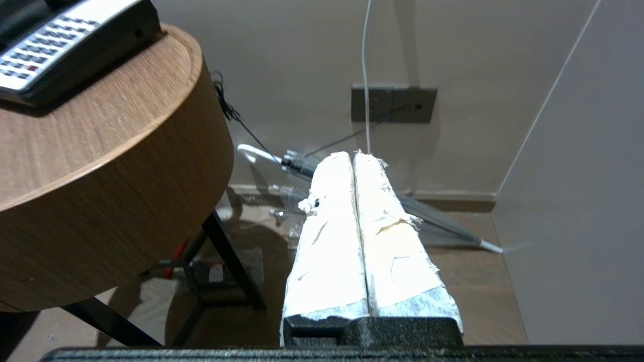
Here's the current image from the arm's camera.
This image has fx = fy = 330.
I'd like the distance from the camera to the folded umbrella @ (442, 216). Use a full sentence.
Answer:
Measured from the camera, the folded umbrella @ (442, 216) is 838 mm away.
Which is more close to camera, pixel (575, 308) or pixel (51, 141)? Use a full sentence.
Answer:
In this photo, of pixel (575, 308) and pixel (51, 141), the one closer to the camera is pixel (51, 141).
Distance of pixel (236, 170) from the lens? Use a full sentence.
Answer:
Pixel (236, 170) appears at a camera distance of 915 mm.
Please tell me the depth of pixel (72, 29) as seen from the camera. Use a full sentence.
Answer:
The depth at pixel (72, 29) is 385 mm.
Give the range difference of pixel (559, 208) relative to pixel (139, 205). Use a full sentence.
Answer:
Relative to the camera, pixel (559, 208) is deeper than pixel (139, 205) by 269 mm.
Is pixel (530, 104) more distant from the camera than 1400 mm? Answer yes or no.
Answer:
No.
